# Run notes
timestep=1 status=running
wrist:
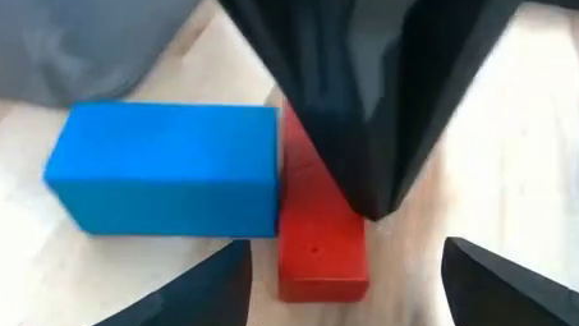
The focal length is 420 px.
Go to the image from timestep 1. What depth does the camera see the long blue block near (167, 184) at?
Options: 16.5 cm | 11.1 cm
11.1 cm
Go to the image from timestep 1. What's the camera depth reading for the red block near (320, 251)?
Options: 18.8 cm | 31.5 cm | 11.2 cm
11.2 cm
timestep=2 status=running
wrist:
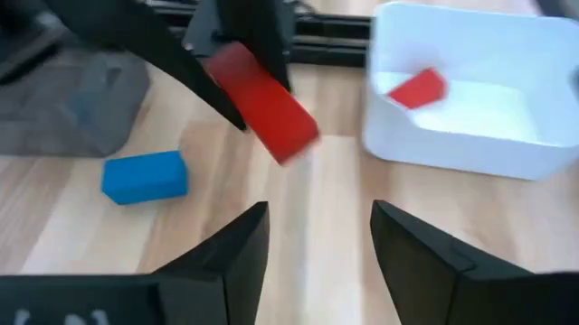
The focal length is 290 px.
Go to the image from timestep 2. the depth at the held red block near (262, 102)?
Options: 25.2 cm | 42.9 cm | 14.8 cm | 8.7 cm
14.8 cm
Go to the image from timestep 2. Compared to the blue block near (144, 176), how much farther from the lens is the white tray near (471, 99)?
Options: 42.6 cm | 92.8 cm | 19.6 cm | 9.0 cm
9.0 cm
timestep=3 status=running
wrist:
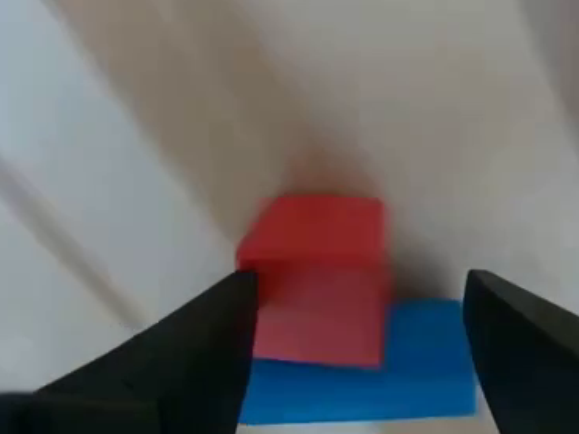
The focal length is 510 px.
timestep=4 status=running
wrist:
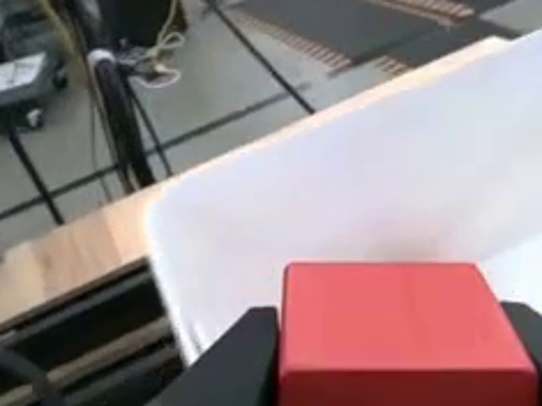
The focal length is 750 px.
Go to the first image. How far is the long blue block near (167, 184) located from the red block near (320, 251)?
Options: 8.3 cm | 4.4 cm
4.4 cm
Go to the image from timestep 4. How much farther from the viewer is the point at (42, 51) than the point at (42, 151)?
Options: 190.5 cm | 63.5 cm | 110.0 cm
63.5 cm
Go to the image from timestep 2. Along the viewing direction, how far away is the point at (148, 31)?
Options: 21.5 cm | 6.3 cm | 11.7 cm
11.7 cm
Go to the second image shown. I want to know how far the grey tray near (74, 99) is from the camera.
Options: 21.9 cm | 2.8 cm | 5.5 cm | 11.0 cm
21.9 cm
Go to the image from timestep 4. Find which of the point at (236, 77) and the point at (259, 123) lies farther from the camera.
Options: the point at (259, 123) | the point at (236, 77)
the point at (236, 77)
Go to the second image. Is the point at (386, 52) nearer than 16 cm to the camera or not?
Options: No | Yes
No
